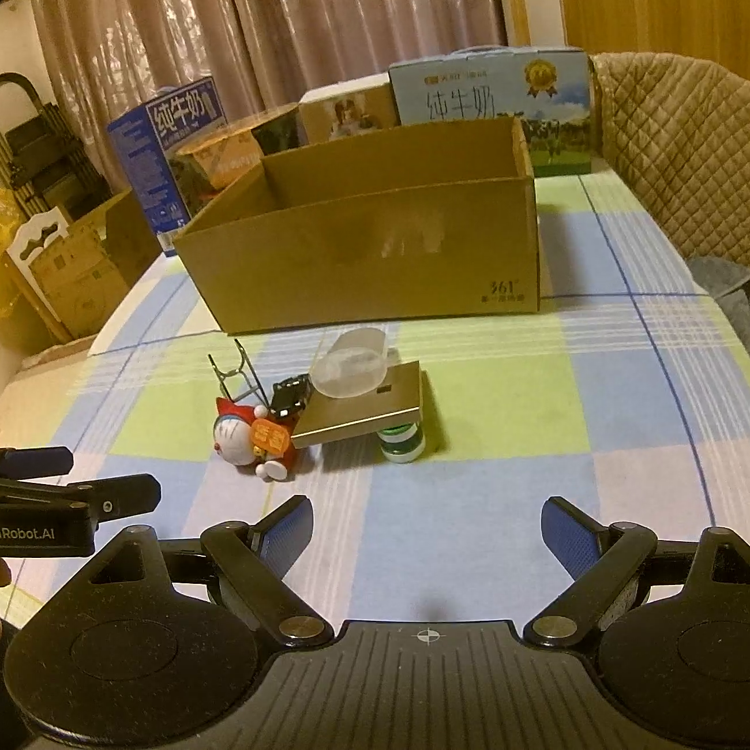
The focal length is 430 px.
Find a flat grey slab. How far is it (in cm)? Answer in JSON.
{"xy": [366, 413], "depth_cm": 27.6}
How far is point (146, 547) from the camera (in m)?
0.07
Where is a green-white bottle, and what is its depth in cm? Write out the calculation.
Position in the image: (403, 445)
Opposite edges: (381, 449), (424, 439)
Apparent span = sqrt((424 - 381)**2 + (449 - 439)**2) = 44 px
Actual span ~ 3.0 cm
Distance = focal length * actual span / apparent span = 430 * 3.0 / 44 = 29.3 cm
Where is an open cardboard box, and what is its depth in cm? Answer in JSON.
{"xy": [371, 254], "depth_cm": 33.9}
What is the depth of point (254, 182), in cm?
45.7
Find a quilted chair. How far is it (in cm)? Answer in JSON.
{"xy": [694, 173], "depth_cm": 58.1}
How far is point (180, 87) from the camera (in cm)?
48.3
